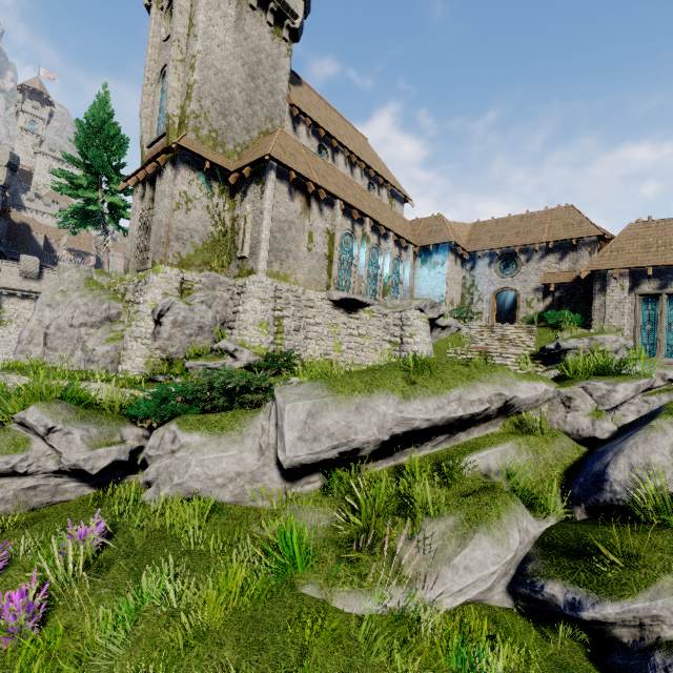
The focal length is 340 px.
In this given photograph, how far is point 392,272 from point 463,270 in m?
6.77

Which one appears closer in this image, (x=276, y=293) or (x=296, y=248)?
(x=276, y=293)

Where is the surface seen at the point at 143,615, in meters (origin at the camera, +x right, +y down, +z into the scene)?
(-2.45, 3.55, 4.27)

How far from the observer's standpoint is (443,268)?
26094 millimetres

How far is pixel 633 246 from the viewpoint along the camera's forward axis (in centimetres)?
1923

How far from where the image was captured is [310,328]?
59.0 ft

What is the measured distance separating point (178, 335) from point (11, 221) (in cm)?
7423

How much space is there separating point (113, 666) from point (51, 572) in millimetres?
1648

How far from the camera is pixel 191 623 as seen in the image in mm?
4023

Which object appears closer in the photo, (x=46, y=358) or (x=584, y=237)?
(x=46, y=358)

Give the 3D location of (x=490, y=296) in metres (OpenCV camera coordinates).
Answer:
(12.05, -3.17, 26.33)

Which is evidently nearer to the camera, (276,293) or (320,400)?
(320,400)

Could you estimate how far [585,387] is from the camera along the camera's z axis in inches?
328

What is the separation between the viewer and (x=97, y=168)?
22000 mm

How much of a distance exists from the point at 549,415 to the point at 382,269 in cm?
1761

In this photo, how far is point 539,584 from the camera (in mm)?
5012

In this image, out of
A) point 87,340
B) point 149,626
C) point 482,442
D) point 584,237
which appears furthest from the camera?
point 584,237

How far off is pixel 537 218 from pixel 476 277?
6.08 meters

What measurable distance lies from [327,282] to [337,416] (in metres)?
14.1

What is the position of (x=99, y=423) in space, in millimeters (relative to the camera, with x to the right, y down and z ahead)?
(-4944, 1809, 7016)

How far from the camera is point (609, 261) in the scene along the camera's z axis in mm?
19406

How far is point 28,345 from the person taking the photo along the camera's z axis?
59.2 ft

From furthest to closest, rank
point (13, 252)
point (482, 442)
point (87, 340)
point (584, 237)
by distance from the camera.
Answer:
point (13, 252), point (584, 237), point (87, 340), point (482, 442)
